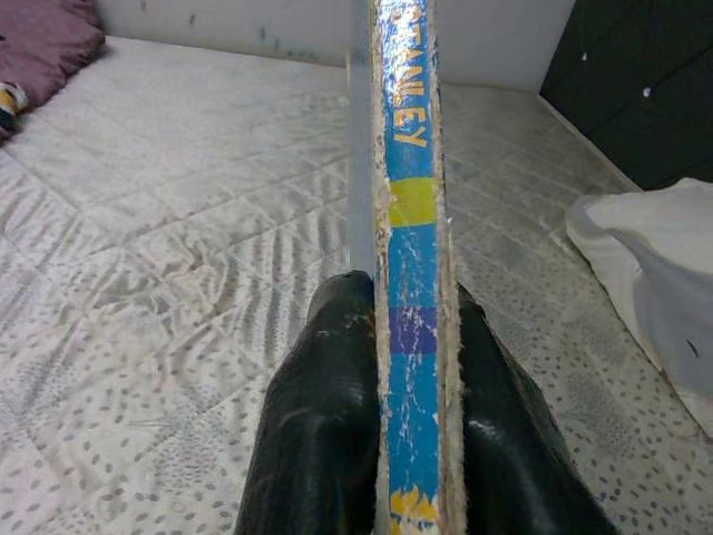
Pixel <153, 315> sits 20.2in from the camera.
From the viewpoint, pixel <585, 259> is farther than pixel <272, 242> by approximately 4.1in.
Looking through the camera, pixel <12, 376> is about 17.0in away.
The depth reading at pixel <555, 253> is 29.4in.
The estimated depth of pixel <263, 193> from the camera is 29.0in.
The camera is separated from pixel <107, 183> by 27.2in.
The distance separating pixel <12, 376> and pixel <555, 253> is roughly 29.0in.
